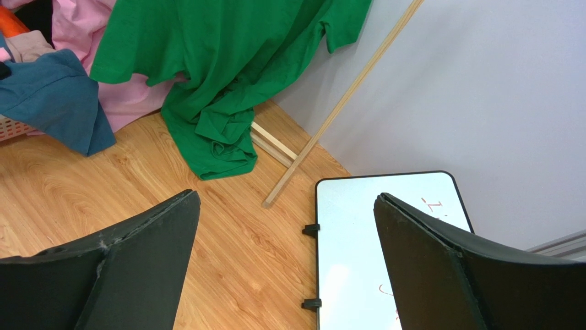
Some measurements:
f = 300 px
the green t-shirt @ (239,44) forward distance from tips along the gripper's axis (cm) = 41
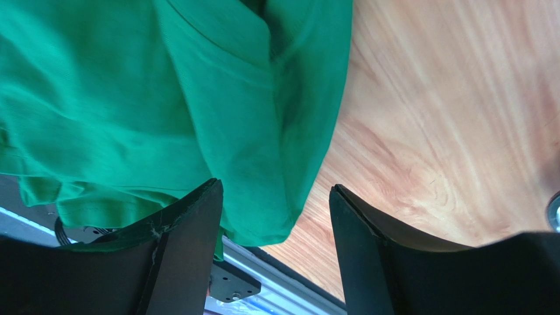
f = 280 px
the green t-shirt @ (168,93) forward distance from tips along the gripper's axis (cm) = 7
